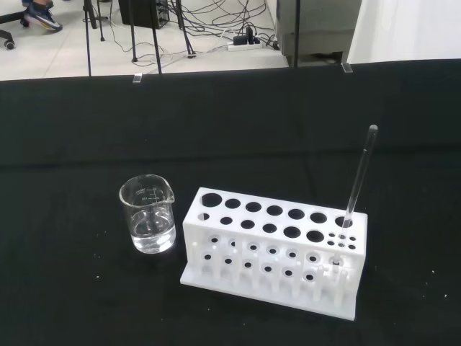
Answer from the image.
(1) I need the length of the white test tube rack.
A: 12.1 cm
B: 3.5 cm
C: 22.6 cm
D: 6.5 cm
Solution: C
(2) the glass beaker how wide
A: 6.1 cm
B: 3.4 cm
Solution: A
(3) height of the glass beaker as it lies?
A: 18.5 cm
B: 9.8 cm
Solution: B
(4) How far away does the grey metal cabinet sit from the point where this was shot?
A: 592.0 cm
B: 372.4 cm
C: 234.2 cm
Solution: C
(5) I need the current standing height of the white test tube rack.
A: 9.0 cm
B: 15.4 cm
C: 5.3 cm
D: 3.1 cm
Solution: A
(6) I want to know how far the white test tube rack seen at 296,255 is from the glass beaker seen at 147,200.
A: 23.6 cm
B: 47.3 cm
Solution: A
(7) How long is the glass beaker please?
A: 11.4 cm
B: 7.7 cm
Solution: A
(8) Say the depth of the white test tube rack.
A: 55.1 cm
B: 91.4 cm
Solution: A
